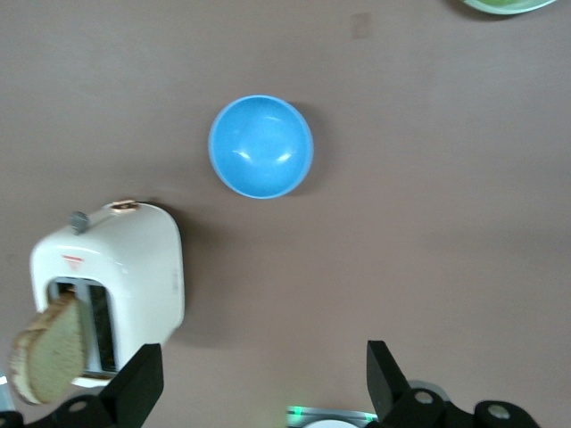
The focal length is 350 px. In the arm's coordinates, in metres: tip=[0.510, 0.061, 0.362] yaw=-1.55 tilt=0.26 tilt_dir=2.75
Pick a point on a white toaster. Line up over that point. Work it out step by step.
White toaster: pixel (118, 254)
Spot straight below the gripper: (307, 179)
Gap right in the picture ≈ -0.220 m
Gap up in the picture ≈ -0.059 m
Picture right, in the arm's axes = (cos(yaw), sin(yaw)) = (cos(-1.55), sin(-1.55)) = (0.021, -1.000)
Picture up, in the arm's axes = (-sin(yaw), cos(yaw)) = (1.000, 0.021)
Move = gap right × picture right + gap up × picture up = -0.220 × (0.021, -1.000) + (-0.059) × (1.000, 0.021) = (-0.064, 0.219) m
Goal = tip + move = (0.510, 0.061) + (-0.064, 0.219) = (0.446, 0.280) m
Distance to move = √((-0.064)² + 0.219²) = 0.228 m
Lined up before the move (within 0.02 m)? 0.228 ≥ 0.02, so no
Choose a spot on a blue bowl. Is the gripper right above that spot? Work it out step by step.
Blue bowl: pixel (260, 144)
Spot straight below the gripper: (307, 179)
Gap right in the picture ≈ -0.067 m
Gap up in the picture ≈ 0.052 m
Picture right, in the arm's axes = (cos(yaw), sin(yaw)) = (cos(-1.55), sin(-1.55)) = (0.021, -1.000)
Picture up, in the arm's axes = (-sin(yaw), cos(yaw)) = (1.000, 0.021)
Move = gap right × picture right + gap up × picture up = -0.067 × (0.021, -1.000) + 0.052 × (1.000, 0.021) = (0.051, 0.068) m
Goal = tip + move = (0.510, 0.061) + (0.051, 0.068) = (0.561, 0.129) m
Distance to move = √(0.051² + 0.068²) = 0.085 m
Lined up (within 0.02 m)? 0.085 ≥ 0.02, so no
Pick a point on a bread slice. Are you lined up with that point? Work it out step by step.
Bread slice: pixel (48, 354)
Spot straight below the gripper: (307, 179)
Gap right in the picture ≈ -0.290 m
Gap up in the picture ≈ -0.162 m
Picture right, in the arm's axes = (cos(yaw), sin(yaw)) = (cos(-1.55), sin(-1.55)) = (0.021, -1.000)
Picture up, in the arm's axes = (-sin(yaw), cos(yaw)) = (1.000, 0.021)
Move = gap right × picture right + gap up × picture up = -0.290 × (0.021, -1.000) + (-0.162) × (1.000, 0.021) = (-0.168, 0.287) m
Goal = tip + move = (0.510, 0.061) + (-0.168, 0.287) = (0.342, 0.348) m
Distance to move = √((-0.168)² + 0.287²) = 0.333 m
Lined up (within 0.02 m)? 0.333 ≥ 0.02, so no
